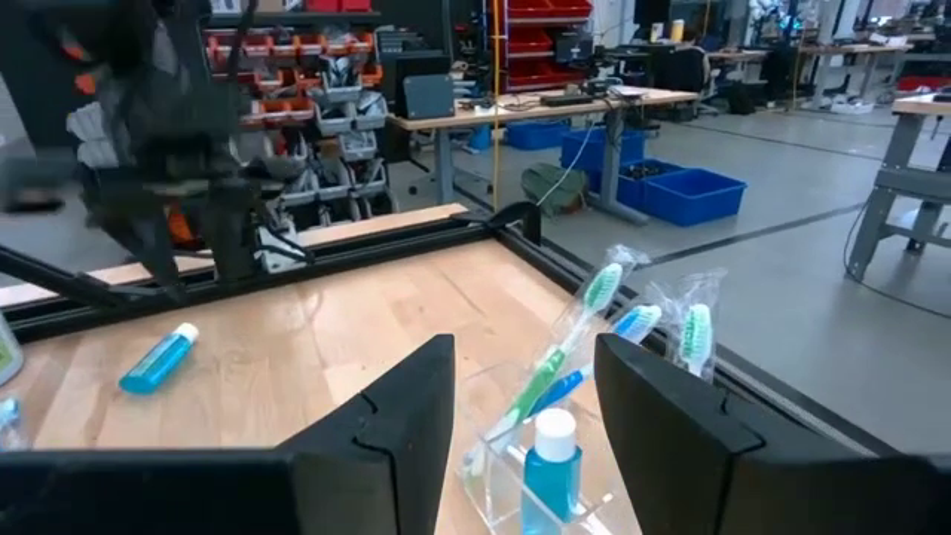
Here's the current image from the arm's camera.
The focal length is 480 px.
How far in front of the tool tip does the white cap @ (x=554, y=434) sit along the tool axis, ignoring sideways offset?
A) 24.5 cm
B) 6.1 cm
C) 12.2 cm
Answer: C)
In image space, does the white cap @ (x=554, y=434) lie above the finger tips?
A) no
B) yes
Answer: A)
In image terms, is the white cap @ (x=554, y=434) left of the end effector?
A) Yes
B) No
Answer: B)
